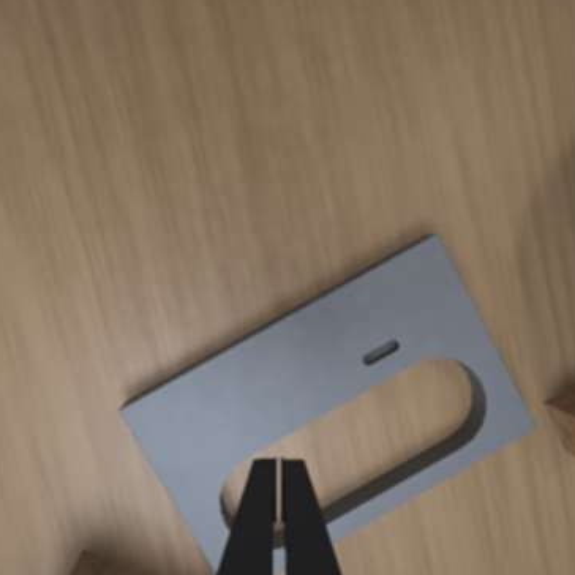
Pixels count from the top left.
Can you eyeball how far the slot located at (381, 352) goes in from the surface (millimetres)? 6
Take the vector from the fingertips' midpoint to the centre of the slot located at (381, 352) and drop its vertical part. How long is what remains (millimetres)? 55
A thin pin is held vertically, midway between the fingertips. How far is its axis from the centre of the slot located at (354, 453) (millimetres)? 46
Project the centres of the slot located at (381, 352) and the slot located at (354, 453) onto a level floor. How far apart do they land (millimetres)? 47
